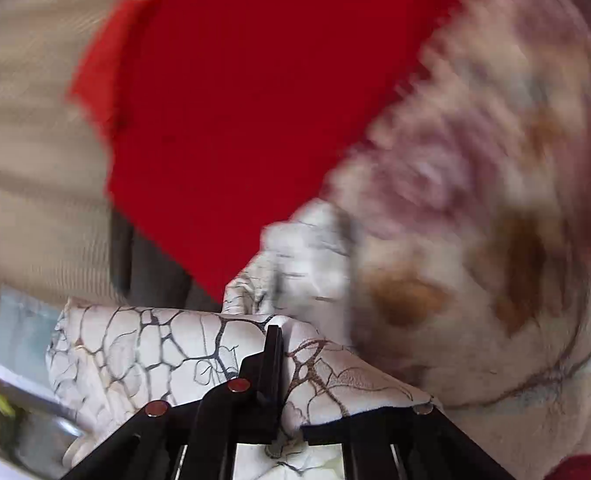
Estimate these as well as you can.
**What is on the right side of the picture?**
It is a cream-coloured fabric with a pink and brown floral pattern.

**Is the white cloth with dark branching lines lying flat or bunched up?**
It is bunched up and folded around the gripper.

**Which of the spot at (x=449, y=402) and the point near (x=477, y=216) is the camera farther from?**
My answer is the point near (x=477, y=216).

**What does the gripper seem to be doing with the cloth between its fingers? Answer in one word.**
Grasping

